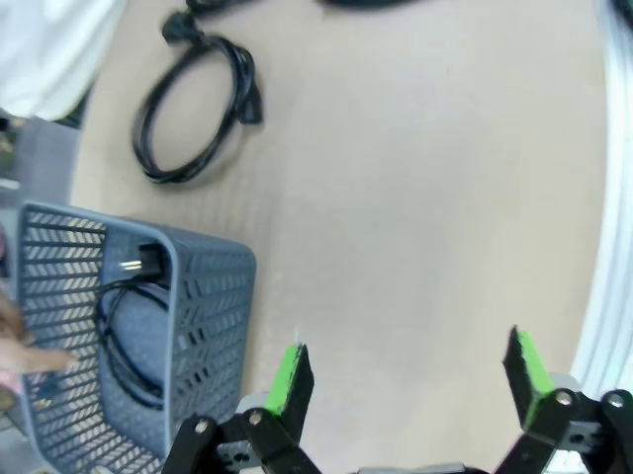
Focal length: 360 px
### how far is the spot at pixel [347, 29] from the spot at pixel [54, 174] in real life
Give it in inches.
Approx. 79.9 in.

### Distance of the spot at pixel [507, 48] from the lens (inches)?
Approx. 10.3 in.

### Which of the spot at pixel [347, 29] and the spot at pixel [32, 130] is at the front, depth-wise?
The spot at pixel [347, 29].

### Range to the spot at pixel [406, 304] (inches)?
Approx. 11.3 in.

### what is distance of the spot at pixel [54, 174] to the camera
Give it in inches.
Approx. 64.1 in.

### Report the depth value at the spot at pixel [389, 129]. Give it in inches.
Approx. 11.5 in.

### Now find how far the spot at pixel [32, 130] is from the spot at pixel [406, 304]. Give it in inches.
Approx. 100.8 in.

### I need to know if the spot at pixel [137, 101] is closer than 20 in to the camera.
Yep.

